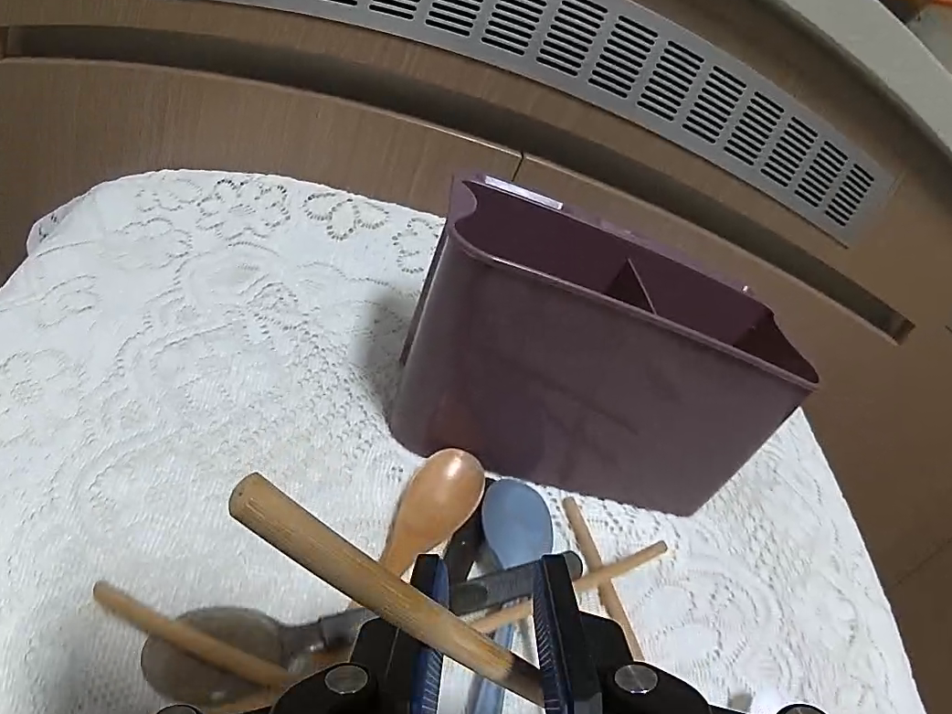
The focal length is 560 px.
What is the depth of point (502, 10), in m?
0.28
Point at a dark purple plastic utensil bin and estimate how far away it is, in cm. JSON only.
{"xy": [567, 350], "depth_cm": 21.6}
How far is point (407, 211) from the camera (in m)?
0.38
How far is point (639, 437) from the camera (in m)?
0.25
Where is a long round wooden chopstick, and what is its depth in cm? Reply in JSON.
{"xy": [339, 572], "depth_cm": 7.7}
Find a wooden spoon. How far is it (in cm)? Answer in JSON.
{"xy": [446, 490], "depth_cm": 23.4}
